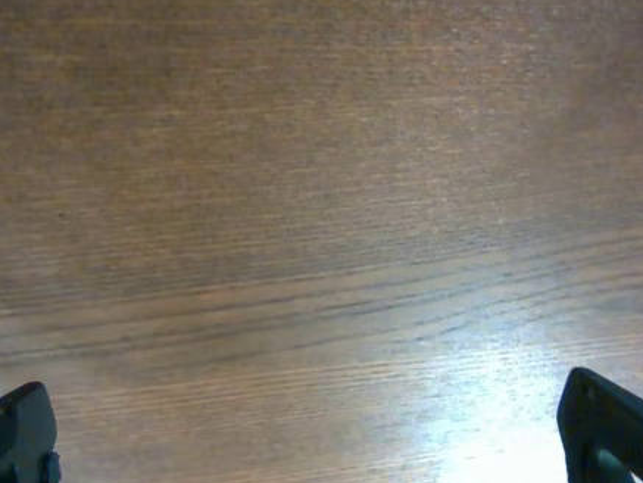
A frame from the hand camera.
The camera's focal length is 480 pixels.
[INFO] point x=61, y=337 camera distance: 17 cm
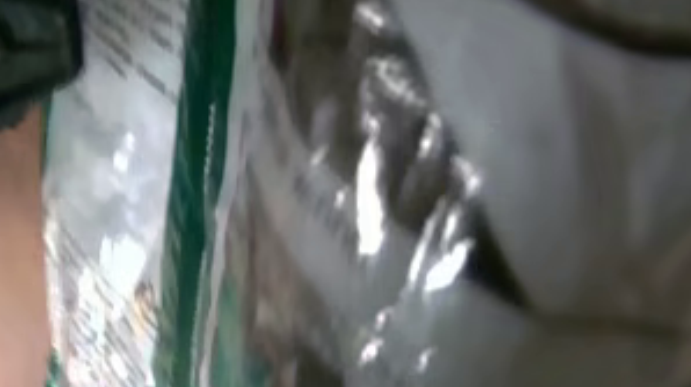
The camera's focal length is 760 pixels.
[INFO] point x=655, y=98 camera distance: 7 cm
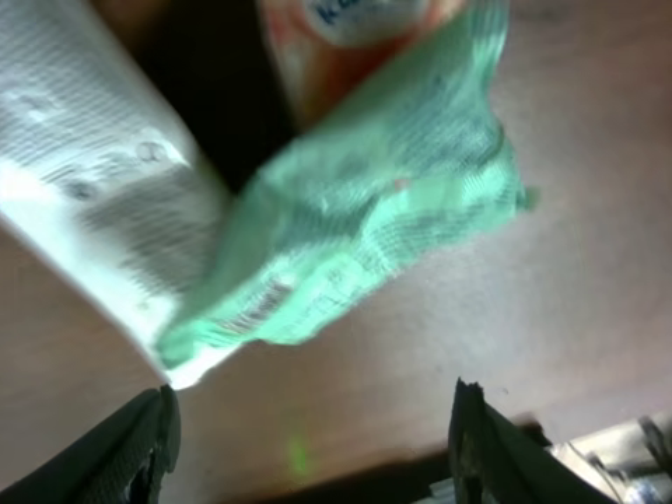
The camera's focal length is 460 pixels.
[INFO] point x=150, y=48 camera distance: 14 cm
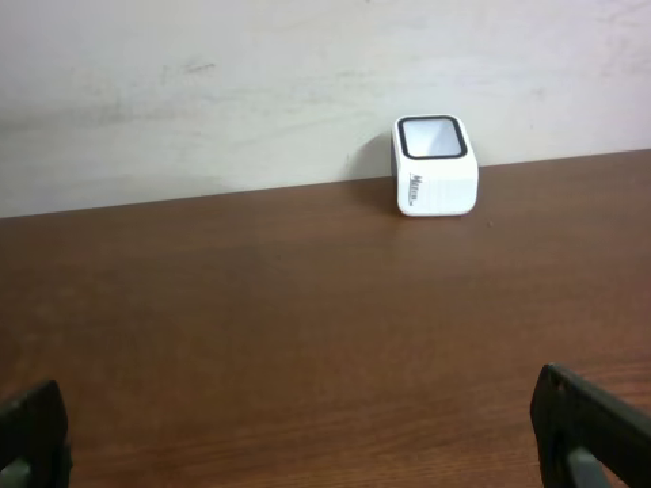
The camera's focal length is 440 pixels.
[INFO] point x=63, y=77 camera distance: 50 cm
